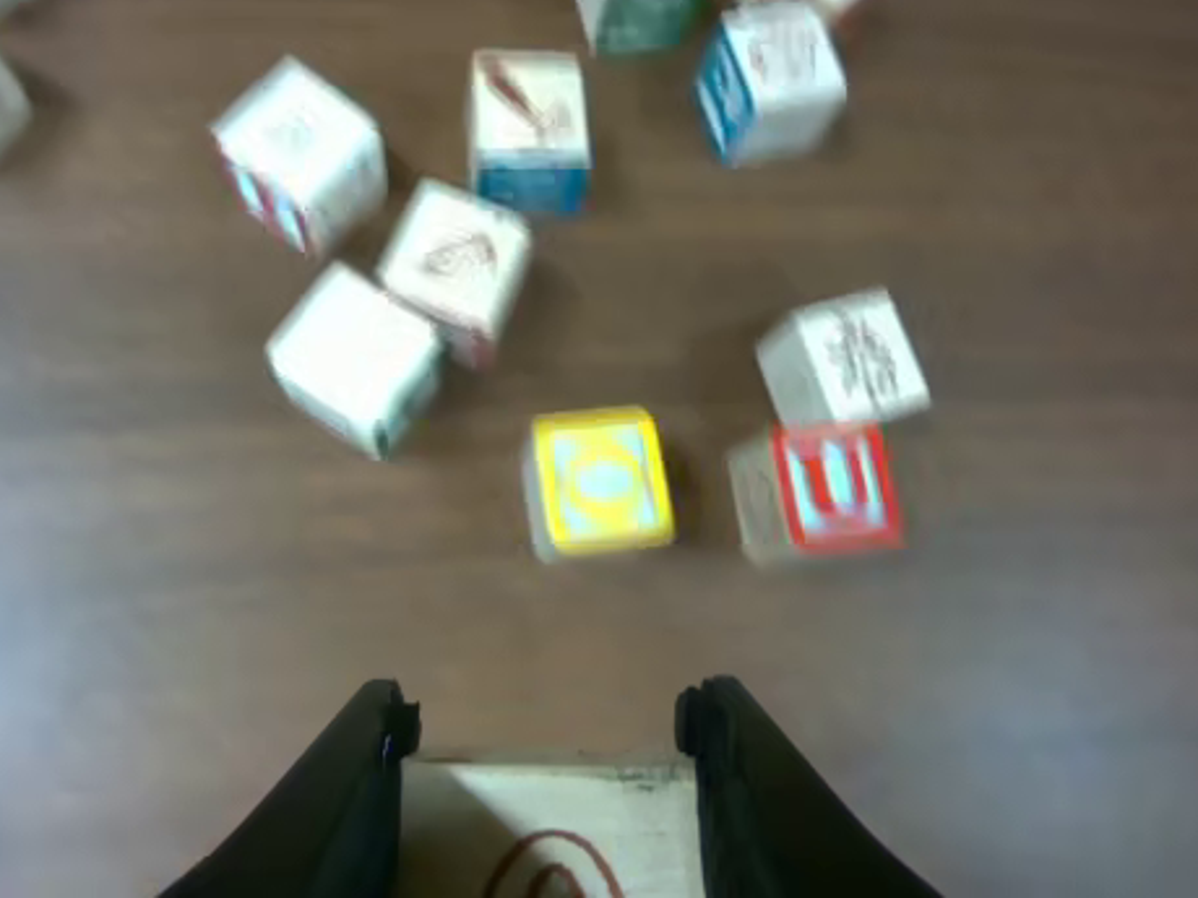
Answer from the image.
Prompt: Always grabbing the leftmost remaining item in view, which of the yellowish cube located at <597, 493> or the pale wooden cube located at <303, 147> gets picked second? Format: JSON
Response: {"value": "the yellowish cube"}

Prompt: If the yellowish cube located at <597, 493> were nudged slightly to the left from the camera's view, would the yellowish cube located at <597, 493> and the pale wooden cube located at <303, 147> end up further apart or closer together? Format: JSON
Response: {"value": "closer together"}

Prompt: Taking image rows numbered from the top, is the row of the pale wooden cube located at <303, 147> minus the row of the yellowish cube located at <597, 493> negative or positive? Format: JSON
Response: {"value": "negative"}

